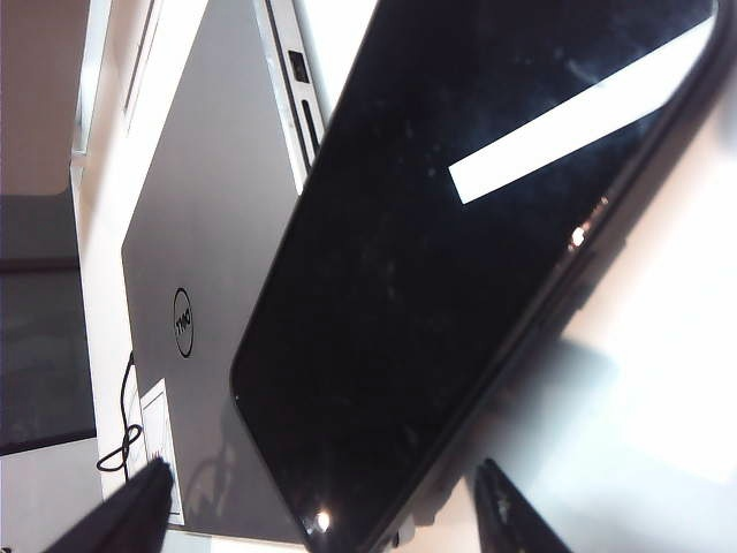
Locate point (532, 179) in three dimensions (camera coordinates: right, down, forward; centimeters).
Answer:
(3.0, -1.8, 10.1)

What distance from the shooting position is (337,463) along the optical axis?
0.139 meters

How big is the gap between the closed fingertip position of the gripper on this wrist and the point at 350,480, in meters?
0.043

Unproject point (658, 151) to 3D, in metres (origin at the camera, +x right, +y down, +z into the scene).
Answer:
(0.046, -0.020, 0.086)

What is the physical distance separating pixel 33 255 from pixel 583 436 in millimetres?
3271

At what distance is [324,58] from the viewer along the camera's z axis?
19.0 cm

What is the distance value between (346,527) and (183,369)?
0.197 metres

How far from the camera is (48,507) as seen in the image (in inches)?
74.69

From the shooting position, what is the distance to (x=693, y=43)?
8.1cm

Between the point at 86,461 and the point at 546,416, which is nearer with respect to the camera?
the point at 546,416

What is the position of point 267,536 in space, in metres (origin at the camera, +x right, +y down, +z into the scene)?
(-0.043, 0.105, 0.211)

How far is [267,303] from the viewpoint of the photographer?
0.550ft

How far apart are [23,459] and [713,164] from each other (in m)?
2.531

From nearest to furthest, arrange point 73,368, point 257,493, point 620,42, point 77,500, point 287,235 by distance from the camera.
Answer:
point 620,42
point 287,235
point 257,493
point 77,500
point 73,368

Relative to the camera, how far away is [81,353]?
2.609 meters

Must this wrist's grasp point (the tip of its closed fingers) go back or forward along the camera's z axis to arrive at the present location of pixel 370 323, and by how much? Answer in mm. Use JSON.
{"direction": "forward", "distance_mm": 36}

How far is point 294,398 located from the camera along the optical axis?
0.156 meters

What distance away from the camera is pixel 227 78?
22.0 centimetres

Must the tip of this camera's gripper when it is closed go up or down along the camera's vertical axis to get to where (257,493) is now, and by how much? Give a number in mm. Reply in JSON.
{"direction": "down", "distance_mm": 53}

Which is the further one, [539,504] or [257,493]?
[257,493]

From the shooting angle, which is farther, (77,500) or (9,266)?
(9,266)

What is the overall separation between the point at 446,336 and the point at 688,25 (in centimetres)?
7.0

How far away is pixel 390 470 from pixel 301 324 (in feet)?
0.165

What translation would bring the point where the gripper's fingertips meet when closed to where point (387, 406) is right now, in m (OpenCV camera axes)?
(0.012, -0.006, 0.030)

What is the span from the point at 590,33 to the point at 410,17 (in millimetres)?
50

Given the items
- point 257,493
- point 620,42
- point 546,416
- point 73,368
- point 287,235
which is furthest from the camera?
point 73,368

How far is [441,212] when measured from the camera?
0.118 m
